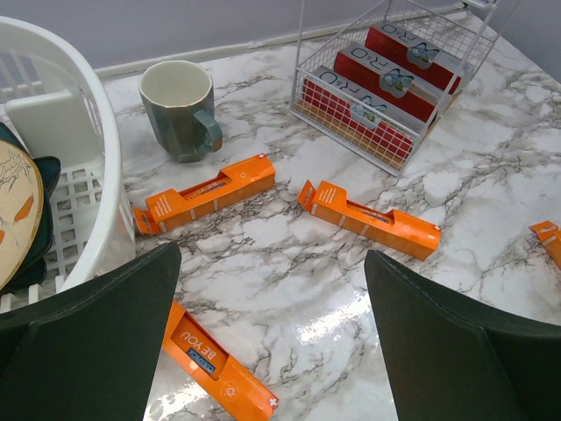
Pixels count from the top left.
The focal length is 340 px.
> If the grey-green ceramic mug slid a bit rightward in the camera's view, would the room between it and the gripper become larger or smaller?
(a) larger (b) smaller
(b) smaller
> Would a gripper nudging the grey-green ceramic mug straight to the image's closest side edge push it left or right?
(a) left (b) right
(a) left
